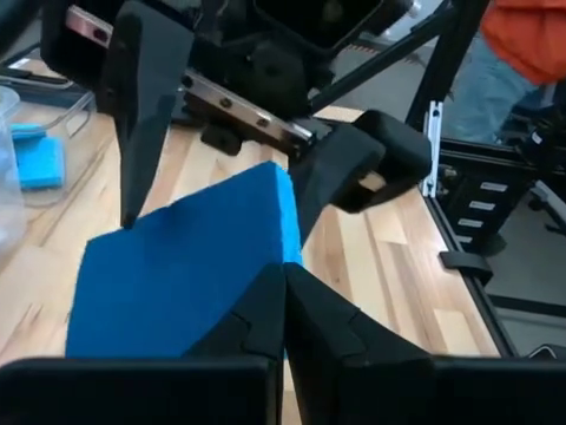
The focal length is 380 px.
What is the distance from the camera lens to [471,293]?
0.450 meters

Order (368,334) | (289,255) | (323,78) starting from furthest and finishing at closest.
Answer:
(323,78) > (289,255) > (368,334)

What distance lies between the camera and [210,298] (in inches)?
4.62

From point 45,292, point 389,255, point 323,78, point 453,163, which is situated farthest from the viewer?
point 453,163

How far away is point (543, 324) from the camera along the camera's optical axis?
1631mm

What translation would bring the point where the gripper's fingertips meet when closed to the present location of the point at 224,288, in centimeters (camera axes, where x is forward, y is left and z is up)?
(0.7, 1.8, -0.3)

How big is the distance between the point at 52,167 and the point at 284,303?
47.8 cm

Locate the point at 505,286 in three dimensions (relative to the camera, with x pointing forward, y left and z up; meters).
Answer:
(1.767, -0.977, -0.326)

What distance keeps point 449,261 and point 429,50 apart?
333 millimetres

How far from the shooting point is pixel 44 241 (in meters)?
0.385

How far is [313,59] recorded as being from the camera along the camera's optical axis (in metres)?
0.187

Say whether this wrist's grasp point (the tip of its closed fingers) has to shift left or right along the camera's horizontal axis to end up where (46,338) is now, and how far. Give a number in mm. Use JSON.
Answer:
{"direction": "left", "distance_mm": 200}

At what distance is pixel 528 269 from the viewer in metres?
1.891

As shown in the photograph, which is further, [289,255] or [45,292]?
[45,292]

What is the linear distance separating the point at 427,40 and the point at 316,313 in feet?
1.950

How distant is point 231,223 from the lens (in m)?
0.126

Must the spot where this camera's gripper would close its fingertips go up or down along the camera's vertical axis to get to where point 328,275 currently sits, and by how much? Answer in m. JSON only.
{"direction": "down", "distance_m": 0.049}

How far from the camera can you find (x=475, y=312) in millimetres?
427

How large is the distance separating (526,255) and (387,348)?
226.2 cm

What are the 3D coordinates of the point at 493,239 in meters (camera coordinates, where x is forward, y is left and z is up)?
(0.791, -0.414, -0.053)

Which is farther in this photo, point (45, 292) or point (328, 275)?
point (328, 275)

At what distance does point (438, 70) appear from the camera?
594 mm

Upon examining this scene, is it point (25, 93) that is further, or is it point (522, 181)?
point (522, 181)

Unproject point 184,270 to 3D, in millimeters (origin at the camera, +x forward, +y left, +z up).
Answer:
(127, 33, -20)

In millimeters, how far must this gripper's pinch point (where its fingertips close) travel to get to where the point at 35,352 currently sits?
290

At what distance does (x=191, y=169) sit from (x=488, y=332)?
0.412 metres

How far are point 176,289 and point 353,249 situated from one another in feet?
1.198
